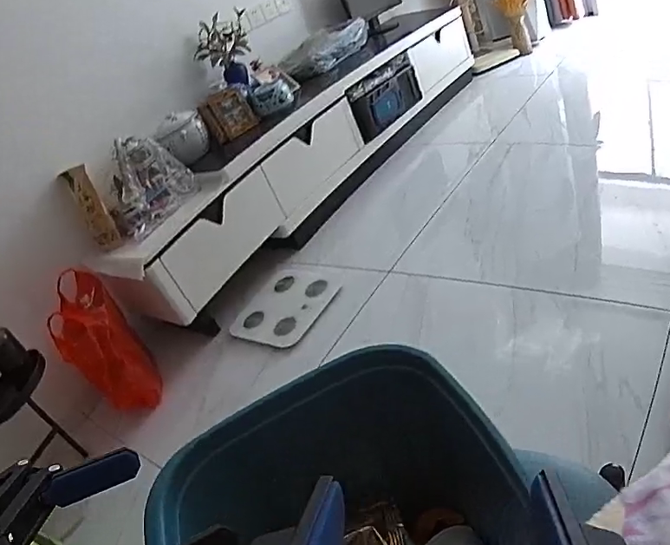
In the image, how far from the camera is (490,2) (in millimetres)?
2767

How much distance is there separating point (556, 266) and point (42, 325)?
1518 millimetres

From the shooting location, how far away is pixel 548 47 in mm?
2806

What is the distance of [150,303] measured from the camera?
155.4 cm

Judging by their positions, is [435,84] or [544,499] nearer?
[544,499]

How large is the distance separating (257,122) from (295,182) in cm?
26.0

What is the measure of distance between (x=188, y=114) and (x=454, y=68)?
142.8cm

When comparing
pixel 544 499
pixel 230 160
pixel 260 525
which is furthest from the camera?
pixel 230 160

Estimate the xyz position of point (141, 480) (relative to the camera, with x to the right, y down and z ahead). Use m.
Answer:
(-0.534, 0.520, 1.273)

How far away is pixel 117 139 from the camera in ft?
5.375

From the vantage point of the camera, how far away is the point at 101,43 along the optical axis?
60.73 inches

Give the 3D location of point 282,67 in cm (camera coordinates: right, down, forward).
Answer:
(-24.7, -86.4, 212.5)

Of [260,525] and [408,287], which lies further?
[408,287]

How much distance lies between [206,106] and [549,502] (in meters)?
1.850

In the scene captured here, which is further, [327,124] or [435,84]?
[435,84]

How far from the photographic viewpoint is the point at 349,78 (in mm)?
1947

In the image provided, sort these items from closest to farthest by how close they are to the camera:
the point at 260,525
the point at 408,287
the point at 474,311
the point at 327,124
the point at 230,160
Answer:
the point at 260,525 → the point at 474,311 → the point at 408,287 → the point at 230,160 → the point at 327,124

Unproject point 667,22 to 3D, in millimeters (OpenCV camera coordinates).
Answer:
(2035, -1752, 2715)

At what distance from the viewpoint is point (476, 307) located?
130.0 centimetres

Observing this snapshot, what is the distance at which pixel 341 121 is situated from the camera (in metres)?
1.941

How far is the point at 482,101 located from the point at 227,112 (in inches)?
48.89

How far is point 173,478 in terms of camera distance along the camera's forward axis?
11.34 inches

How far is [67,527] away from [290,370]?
805mm
